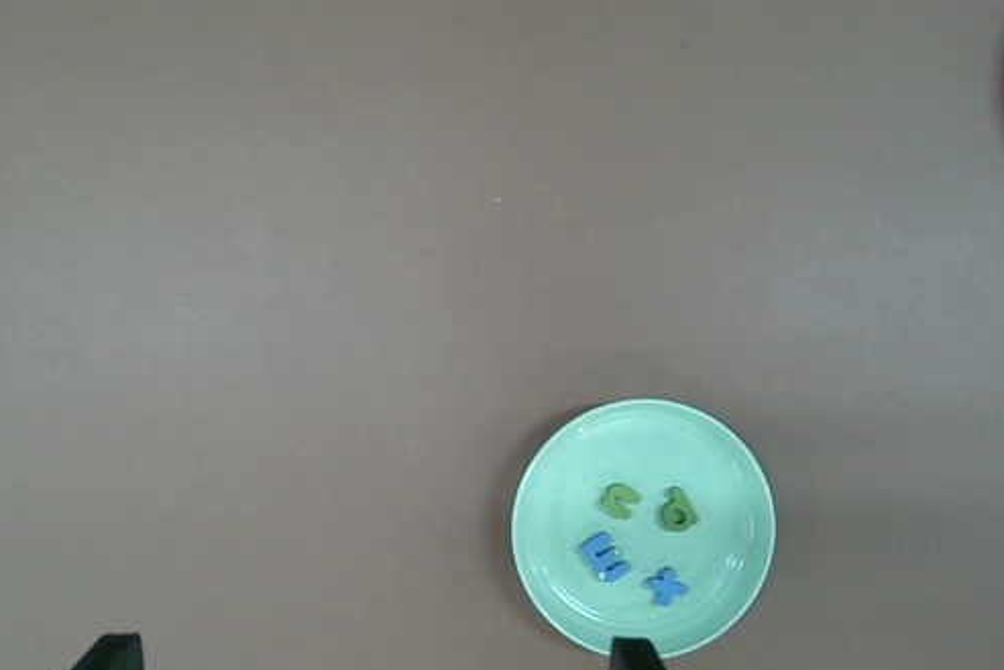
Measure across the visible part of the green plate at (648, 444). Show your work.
True size: about 19.9 cm
Edge pixels: (512, 527), (774, 527)
Apparent size = 774 - 512 = 262 px
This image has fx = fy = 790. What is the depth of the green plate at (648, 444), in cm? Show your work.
Depth = focal length * true size / apparent size = 790 * 19.9 / 262 = 60.0 cm
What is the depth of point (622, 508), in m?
0.61
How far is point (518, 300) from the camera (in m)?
0.62
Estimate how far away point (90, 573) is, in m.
0.63
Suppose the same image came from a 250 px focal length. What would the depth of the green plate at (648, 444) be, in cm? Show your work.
Depth = focal length * true size / apparent size = 250 * 19.9 / 262 = 19.0 cm
